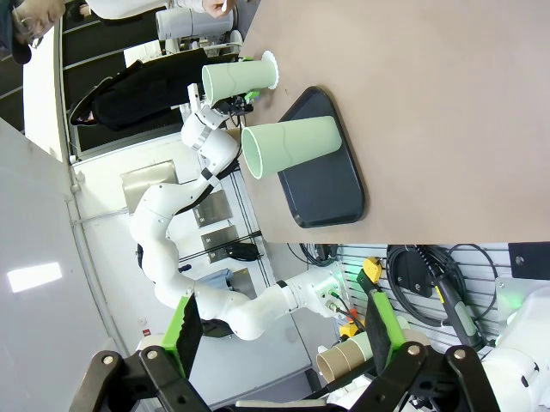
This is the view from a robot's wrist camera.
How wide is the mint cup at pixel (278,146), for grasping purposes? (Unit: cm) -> 7.2
